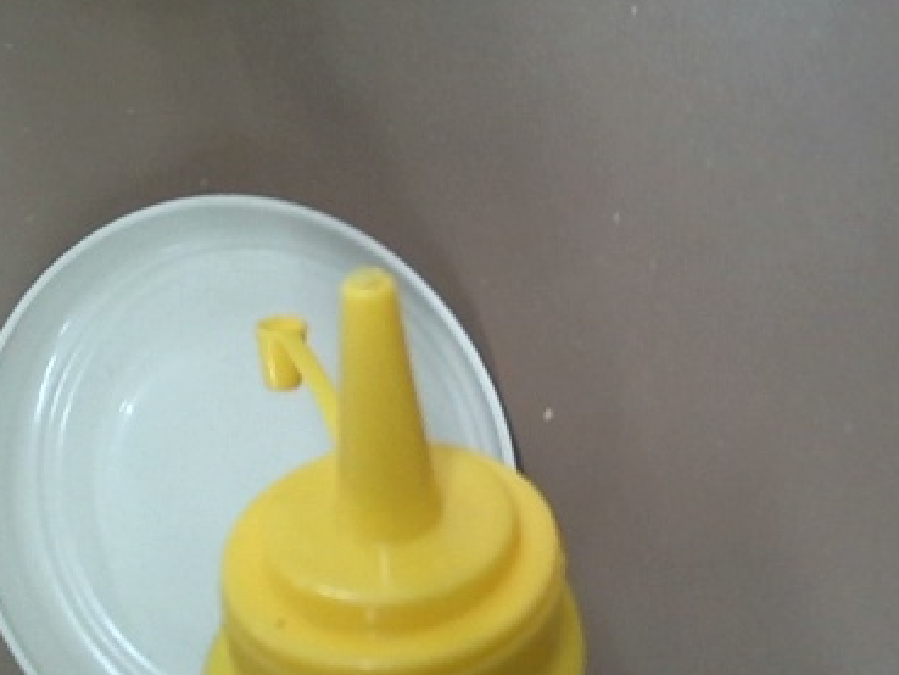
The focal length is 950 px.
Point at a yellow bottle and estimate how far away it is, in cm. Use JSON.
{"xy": [398, 659], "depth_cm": 9.5}
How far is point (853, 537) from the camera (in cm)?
28.5
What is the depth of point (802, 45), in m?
0.286
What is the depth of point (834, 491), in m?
0.286
